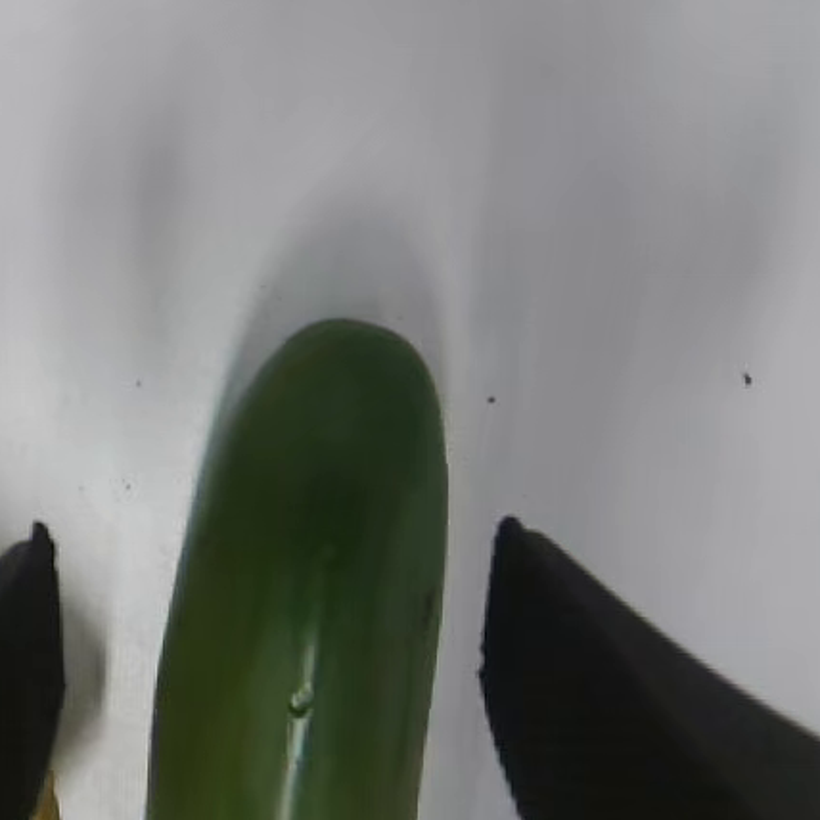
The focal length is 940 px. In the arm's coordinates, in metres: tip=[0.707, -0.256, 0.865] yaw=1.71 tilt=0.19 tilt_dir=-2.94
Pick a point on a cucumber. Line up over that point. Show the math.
Cucumber: pixel (305, 623)
Spot straight below the gripper: (272, 543)
Offset right in the picture ≈ 0.005 m
Offset up in the picture ≈ -0.011 m
Picture right, in the arm's axes = (cos(yaw), sin(yaw)) = (cos(1.71), sin(1.71)) = (-0.139, 0.990)
Picture up, in the arm's axes = (-sin(yaw), cos(yaw)) = (-0.990, -0.139)
Move = offset right × picture right + offset up × picture up = 0.005 × (-0.139, 0.990) + (-0.011) × (-0.990, -0.139) = (0.010, 0.006) m
Goal = tip + move = (0.707, -0.256) + (0.010, 0.006) = (0.717, -0.250) m
Length of the move = √(0.010² + 0.006²) = 0.012 m
Lined up before moving (within 0.02 m)? 0.012 < 0.02, so yes
